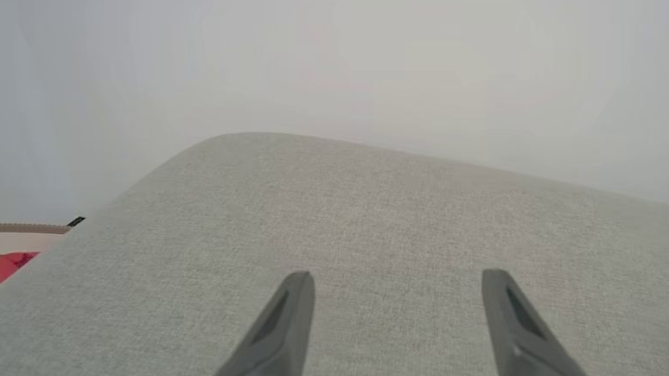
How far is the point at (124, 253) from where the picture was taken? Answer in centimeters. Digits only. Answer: 30.8
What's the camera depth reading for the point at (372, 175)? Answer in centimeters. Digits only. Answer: 40.3
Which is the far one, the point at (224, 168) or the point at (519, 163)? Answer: point at (519, 163)
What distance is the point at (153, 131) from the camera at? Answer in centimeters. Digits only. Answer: 77.4
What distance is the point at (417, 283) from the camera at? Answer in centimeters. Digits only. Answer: 27.1
